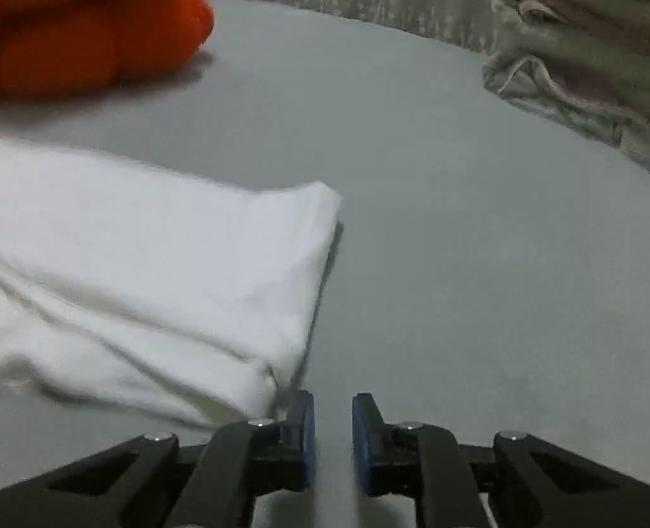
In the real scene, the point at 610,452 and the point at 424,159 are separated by 28.7 centimeters, point to point.
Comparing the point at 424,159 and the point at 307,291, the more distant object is the point at 424,159.
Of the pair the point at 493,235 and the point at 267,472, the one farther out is the point at 493,235.
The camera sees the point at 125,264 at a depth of 21.8 centimeters.
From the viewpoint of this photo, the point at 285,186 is 31.6 centimeters away.
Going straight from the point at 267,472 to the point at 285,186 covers 24.5 centimeters.
